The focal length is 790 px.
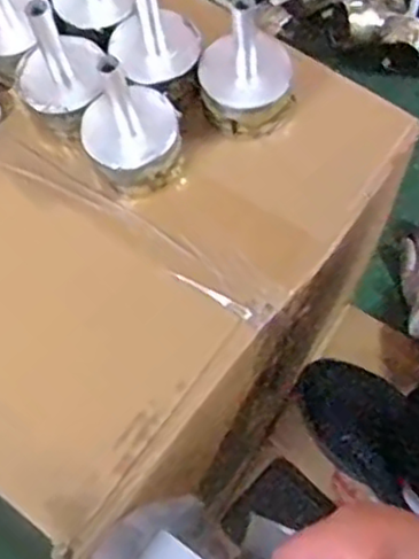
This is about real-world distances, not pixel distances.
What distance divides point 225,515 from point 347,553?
1.336 feet

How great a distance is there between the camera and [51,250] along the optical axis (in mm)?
522

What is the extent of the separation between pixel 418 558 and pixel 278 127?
11.72 inches

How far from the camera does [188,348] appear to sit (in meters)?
0.49

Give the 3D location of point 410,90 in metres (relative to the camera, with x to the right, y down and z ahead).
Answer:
(0.263, -0.248, 1.003)

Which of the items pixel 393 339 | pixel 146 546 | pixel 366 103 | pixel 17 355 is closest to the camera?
pixel 146 546

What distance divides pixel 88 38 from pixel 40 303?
7.21 inches

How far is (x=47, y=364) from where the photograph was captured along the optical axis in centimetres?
49.2

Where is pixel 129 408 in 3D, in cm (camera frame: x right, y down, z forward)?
(-4.7, 7.5, 47.6)

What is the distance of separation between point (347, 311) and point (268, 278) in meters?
0.39

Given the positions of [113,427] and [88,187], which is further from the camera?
[88,187]

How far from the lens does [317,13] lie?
994 mm

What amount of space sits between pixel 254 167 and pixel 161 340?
136 mm

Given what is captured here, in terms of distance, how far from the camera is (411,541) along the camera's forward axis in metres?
0.37

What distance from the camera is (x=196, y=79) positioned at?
525 millimetres

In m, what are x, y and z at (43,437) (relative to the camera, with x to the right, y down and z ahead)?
(-0.096, 0.091, 0.470)

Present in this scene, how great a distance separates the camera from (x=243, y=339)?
0.48 m

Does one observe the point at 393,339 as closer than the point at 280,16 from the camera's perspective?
Yes

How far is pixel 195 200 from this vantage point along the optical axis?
52.6 centimetres

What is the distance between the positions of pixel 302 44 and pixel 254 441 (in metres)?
0.52

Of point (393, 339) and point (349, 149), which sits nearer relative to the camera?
point (349, 149)

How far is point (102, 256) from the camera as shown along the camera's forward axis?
20.36 inches

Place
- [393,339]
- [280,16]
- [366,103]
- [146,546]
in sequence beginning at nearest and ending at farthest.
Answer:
[146,546], [366,103], [393,339], [280,16]
